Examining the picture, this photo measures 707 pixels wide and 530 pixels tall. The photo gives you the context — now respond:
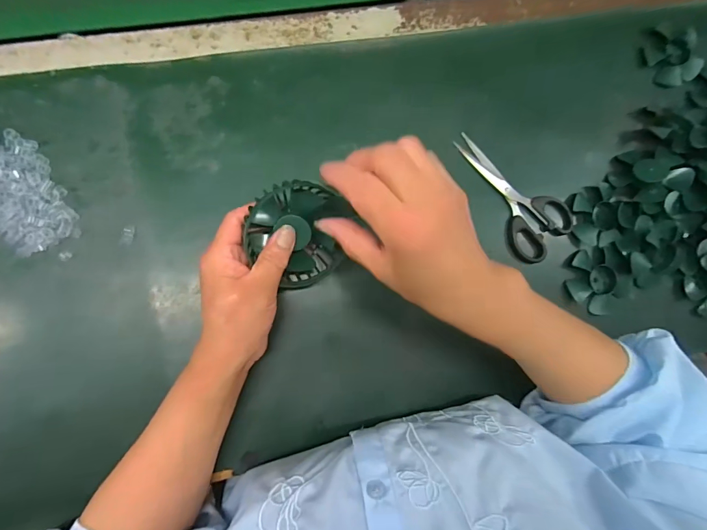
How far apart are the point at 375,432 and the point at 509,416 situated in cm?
11.1

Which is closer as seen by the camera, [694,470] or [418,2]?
[694,470]

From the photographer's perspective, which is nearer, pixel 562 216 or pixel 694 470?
pixel 694 470

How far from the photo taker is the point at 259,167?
38.0 cm

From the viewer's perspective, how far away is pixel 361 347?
39.0 cm

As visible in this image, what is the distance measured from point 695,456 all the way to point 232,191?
1.361ft

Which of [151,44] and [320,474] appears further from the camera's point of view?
[151,44]

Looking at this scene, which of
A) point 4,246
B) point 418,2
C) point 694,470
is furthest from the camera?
point 418,2

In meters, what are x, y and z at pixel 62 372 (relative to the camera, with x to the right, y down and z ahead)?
(-0.272, 0.101, 0.355)

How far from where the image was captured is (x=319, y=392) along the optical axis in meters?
0.376

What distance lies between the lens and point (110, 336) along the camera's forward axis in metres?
0.359

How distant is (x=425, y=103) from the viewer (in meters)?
0.399

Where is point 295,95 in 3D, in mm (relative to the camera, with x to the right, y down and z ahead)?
(-59, -172, 384)

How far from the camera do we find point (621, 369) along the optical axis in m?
0.292

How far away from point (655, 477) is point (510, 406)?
0.332 feet

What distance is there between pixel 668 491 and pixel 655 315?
0.236 metres

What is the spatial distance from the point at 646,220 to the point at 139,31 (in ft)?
1.850

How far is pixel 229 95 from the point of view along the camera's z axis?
14.72 inches

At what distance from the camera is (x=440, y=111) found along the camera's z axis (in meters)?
0.401

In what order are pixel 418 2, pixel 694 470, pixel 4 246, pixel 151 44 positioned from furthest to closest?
pixel 418 2 > pixel 151 44 > pixel 4 246 > pixel 694 470

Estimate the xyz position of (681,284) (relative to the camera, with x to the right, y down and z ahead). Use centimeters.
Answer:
(36.9, 2.2, 42.7)

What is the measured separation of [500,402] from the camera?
1.100ft

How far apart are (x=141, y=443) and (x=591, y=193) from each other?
498 millimetres
